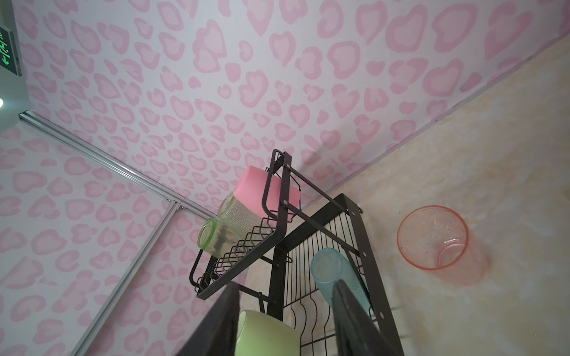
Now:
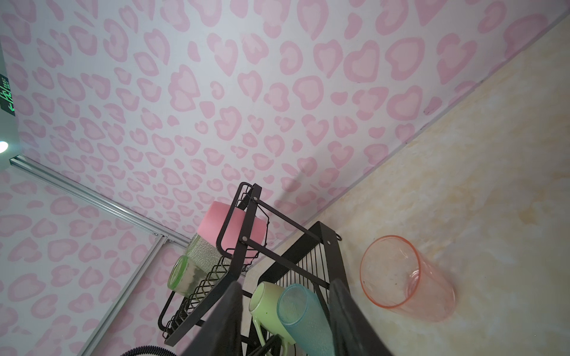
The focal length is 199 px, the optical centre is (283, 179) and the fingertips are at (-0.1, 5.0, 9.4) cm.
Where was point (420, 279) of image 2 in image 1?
[466, 244]
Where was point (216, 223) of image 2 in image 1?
[255, 186]
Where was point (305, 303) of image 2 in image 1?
[339, 265]
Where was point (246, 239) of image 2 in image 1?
[287, 202]
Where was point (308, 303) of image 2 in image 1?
[343, 265]
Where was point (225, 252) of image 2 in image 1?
[270, 213]
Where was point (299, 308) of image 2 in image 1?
[332, 269]
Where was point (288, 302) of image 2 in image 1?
[322, 263]
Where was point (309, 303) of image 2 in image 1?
[344, 264]
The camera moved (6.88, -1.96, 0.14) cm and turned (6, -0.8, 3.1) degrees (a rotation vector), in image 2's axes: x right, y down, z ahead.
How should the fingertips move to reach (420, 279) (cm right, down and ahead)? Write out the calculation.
Same point in image 1: (466, 244)
Lens distortion: small
Corrected for the turn = (466, 244) rotated by (-6, 0.8, -3.1) degrees = (482, 258)
Shift in x = 482 - 420 = 62 px
Pixels from centre = 482 - 283 = 199 px
Depth = (focal length * move right - pixels from centre * move ahead) / shift = (199 * 6.88 - 199 * 0.14) / 62 = (1369.12 - 27.86) / 62 = 1341.26 / 62 = 21.6 cm
Right of the camera ≈ 14.8 cm
Down from the camera ≈ 10.2 cm
Offset = (right, down, depth) - fingertips = (14.8, 10.2, 21.6) - (-0.1, 5.0, 9.4) = (14.9, 5.2, 12.2) cm
Would closing now pinch that exact spot? no
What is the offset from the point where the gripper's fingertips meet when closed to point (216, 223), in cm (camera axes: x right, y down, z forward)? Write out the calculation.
Same point in image 1: (255, 186)
Lens distortion: small
Corrected for the turn = (255, 186) rotated by (-6, 0.8, -3.1) degrees = (259, 208)
Shift in x = 259 - 216 = 43 px
Pixels from centre = 259 - 283 = -24 px
Depth = (focal length * move right - pixels from centre * move ahead) / shift = (199 * 6.88 - (-24) * 0.14) / 43 = (1369.12 - (-3.36)) / 43 = 1372.48 / 43 = 31.9 cm
Right of the camera ≈ -10.7 cm
Down from the camera ≈ 6.6 cm
Offset = (right, down, depth) - fingertips = (-10.7, 6.6, 31.9) - (-0.1, 5.0, 9.4) = (-10.6, 1.6, 22.5) cm
Would closing now pinch that exact spot? no
